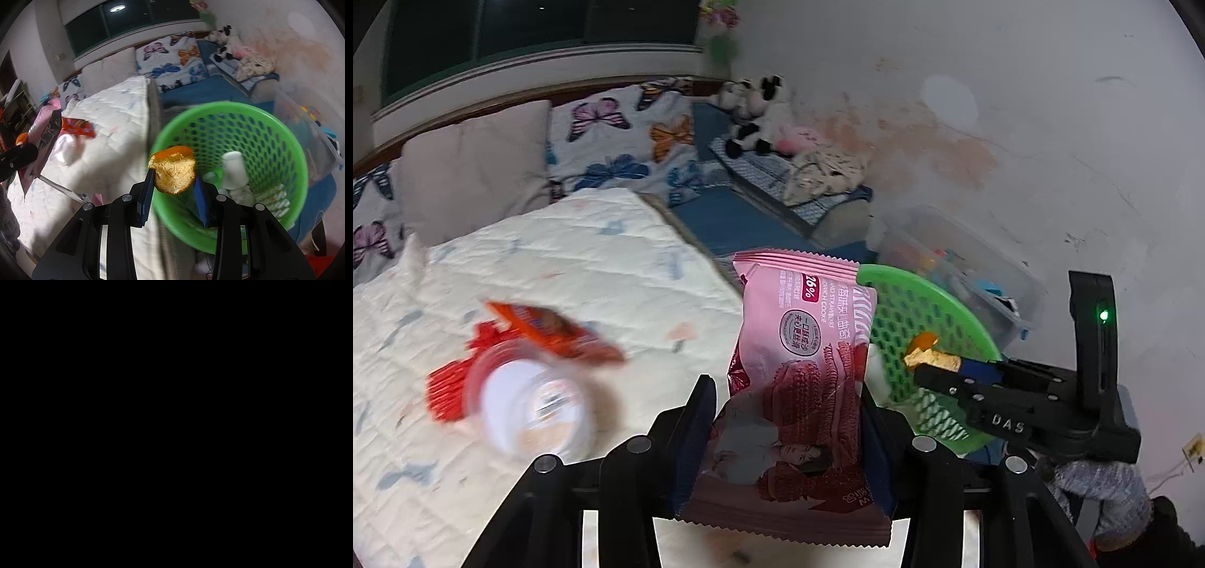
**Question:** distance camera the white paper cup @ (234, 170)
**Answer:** 296 mm.

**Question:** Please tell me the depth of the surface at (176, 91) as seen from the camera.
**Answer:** 1031 mm.

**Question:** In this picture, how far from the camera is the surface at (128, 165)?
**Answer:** 206 mm.

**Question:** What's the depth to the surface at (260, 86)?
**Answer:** 637 mm.

